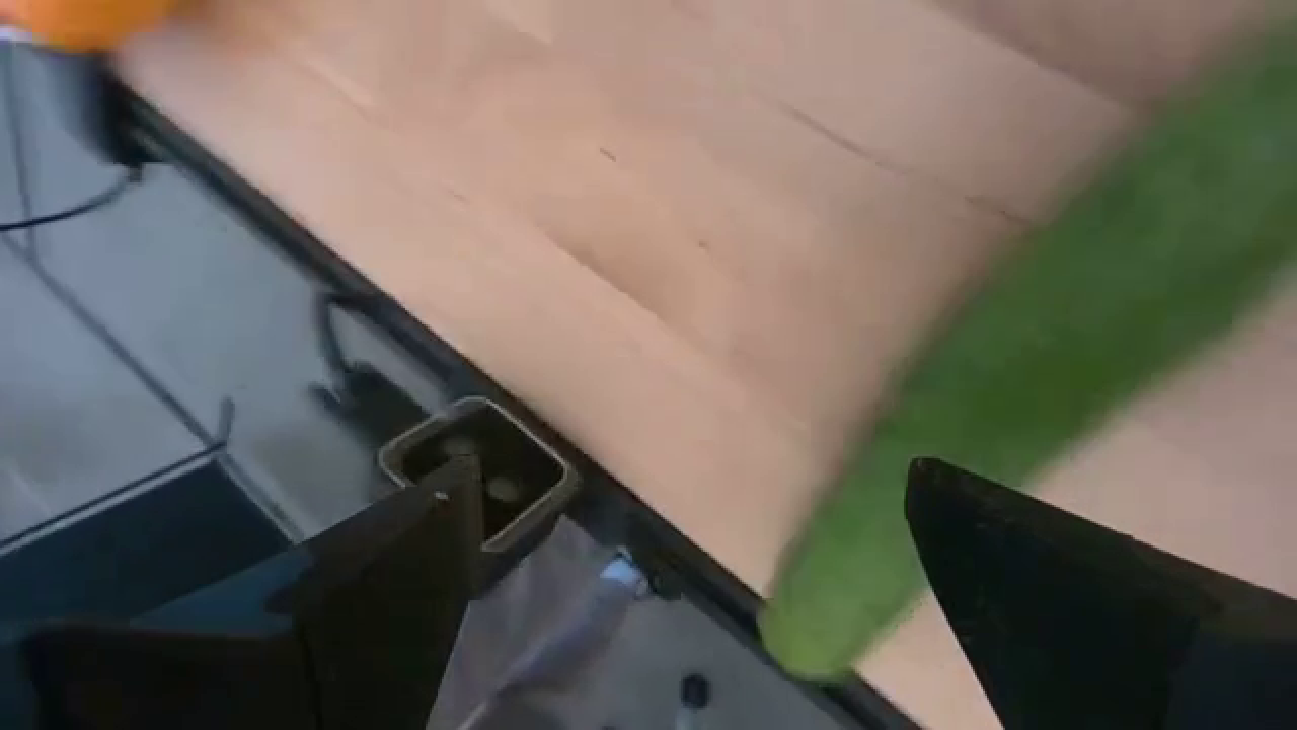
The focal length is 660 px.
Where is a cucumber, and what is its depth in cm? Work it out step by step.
Position in the image: (1054, 347)
Opposite edges: (984, 284), (1108, 415)
Span in the image = √((1108 - 984)² + (415 - 284)²) = 180 px
Actual span ≈ 3.4 cm
Depth = focal length · actual span / span in the image = 660 · 3.4 / 180 = 12.5 cm
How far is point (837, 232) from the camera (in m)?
0.149
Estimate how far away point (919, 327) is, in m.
0.147
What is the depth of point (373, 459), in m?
0.186
